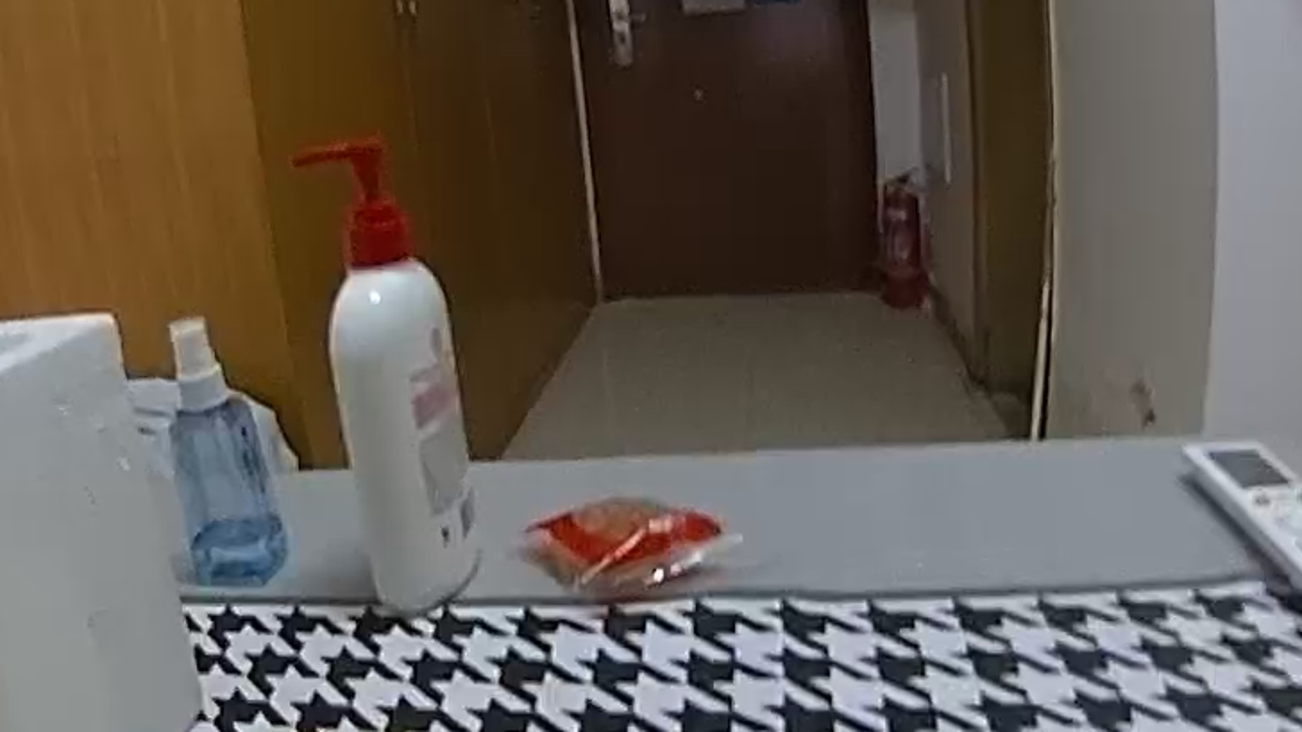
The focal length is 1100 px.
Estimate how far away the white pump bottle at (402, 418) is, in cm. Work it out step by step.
Actual size ≈ 19.7 cm
Edge pixels: (356, 142), (434, 604)
Apparent size = √((434 - 356)² + (604 - 142)²) = 469 px
Depth = focal length · actual size / apparent size = 1100 · 19.7 / 469 = 46.2 cm
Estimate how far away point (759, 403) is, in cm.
286.6
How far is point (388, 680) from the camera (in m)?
0.42
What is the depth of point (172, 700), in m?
0.39
